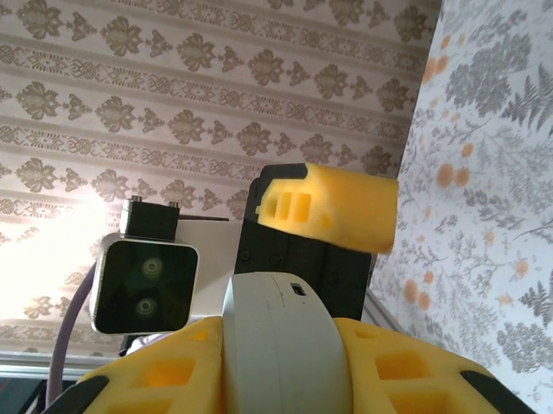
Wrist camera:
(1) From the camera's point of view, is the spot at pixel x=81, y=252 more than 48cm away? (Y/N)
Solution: Y
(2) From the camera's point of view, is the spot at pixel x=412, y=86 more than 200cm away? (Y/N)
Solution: N
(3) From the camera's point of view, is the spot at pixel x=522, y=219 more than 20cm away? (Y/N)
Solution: Y
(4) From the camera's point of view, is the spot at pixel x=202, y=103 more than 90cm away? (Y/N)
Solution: N
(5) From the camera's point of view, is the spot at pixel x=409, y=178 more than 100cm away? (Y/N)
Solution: N
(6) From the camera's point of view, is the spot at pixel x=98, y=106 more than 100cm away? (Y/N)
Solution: N
